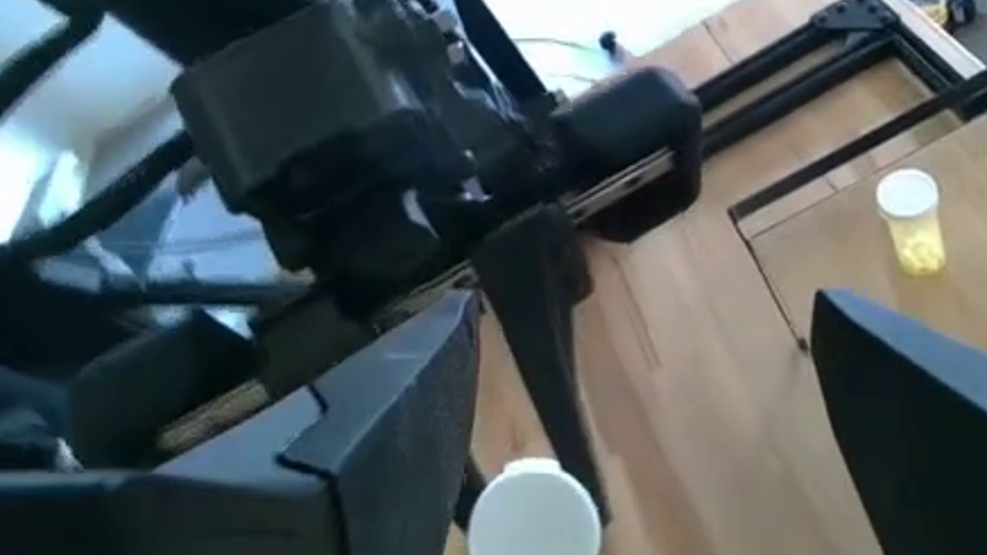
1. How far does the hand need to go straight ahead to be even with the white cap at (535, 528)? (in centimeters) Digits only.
1.8
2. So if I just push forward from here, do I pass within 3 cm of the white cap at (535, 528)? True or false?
False.
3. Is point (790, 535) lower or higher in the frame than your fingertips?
Lower.
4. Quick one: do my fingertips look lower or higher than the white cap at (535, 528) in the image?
Higher.
